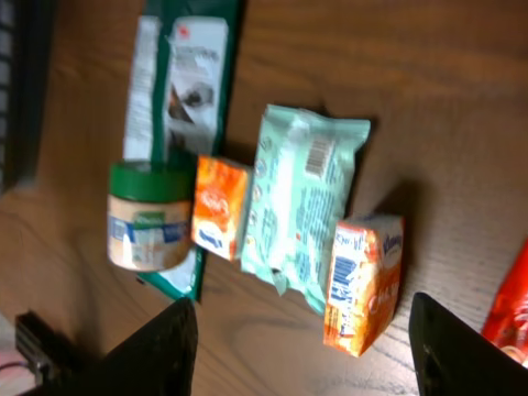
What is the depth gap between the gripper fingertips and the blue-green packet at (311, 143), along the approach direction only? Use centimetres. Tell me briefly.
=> Looks like 16.0 cm.
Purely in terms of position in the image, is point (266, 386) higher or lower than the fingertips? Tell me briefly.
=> In the image, point (266, 386) appears lower than the fingertips.
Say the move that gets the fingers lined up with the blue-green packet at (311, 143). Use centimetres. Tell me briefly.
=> Shift it 0.9 cm right and 0.4 cm up.
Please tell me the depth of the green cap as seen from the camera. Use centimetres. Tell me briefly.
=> The green cap sits about 27.3 cm away.
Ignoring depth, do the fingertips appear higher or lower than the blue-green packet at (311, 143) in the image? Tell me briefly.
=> The fingertips are lower in the image.
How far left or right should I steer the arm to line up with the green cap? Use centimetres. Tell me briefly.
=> 11.8 cm left to line up with the green cap.
